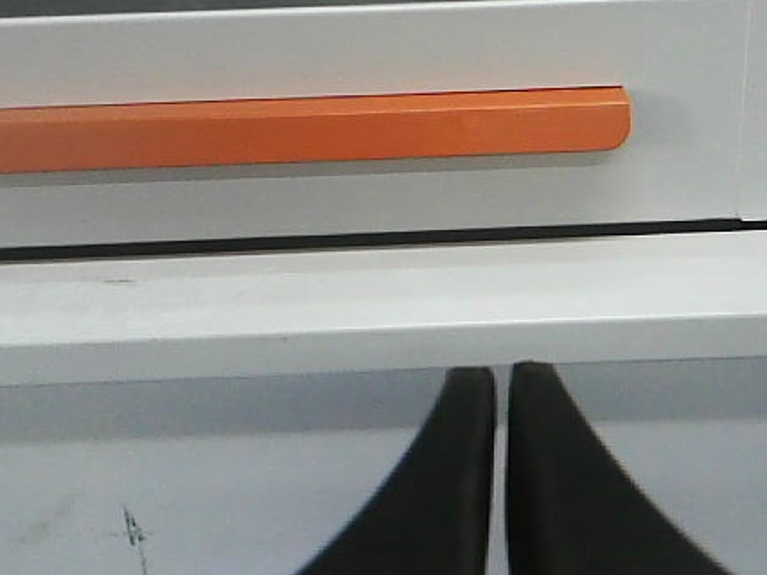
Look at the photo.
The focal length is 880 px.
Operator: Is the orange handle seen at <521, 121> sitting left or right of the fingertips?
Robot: right
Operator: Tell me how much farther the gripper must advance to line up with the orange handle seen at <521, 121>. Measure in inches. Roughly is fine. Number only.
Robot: 11
